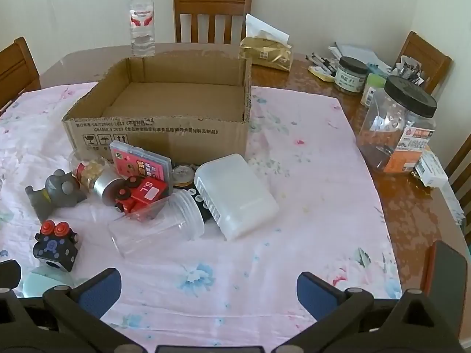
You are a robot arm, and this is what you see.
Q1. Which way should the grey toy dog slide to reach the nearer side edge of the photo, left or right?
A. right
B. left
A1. B

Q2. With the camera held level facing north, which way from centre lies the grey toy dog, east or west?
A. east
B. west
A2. B

